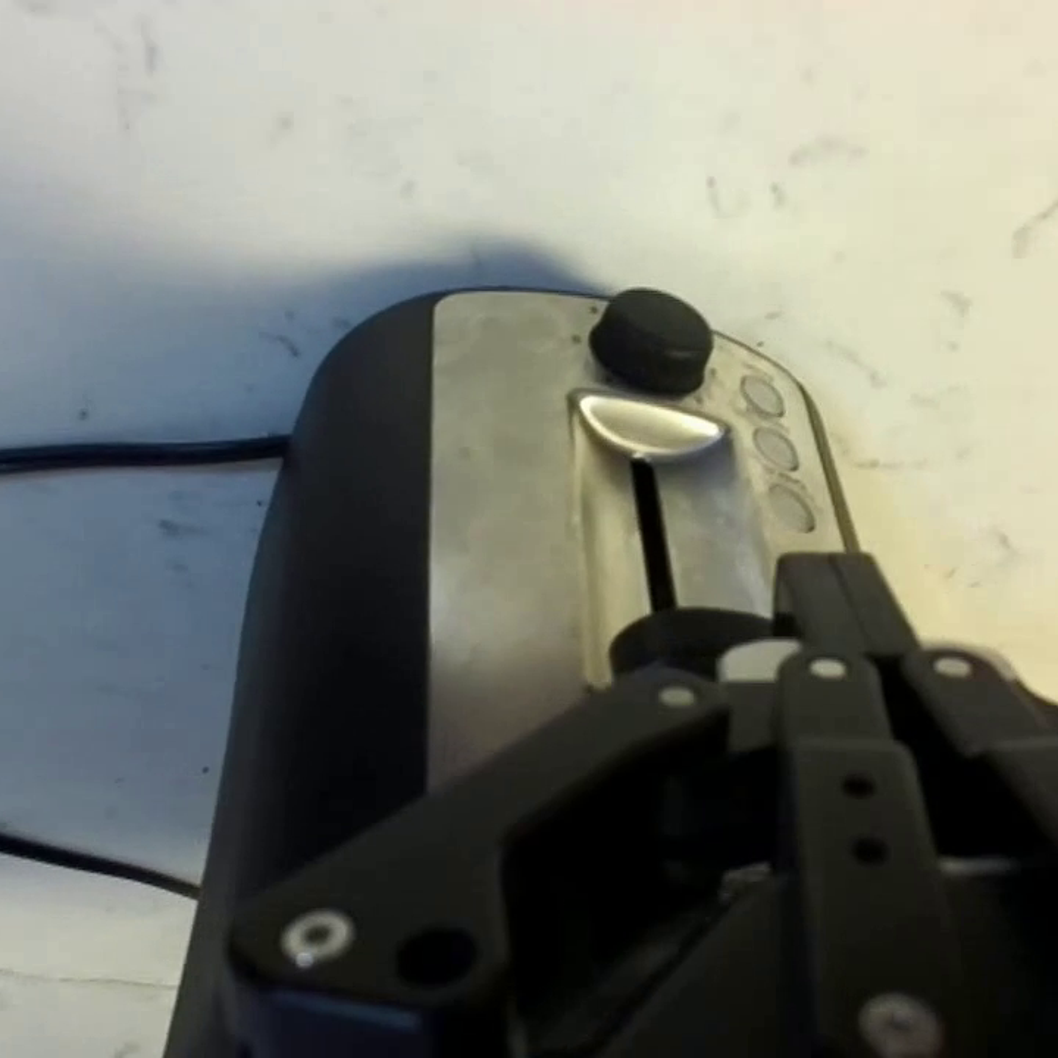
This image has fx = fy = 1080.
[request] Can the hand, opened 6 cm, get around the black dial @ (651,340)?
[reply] yes
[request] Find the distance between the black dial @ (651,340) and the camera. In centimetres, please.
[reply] about 25.1 cm
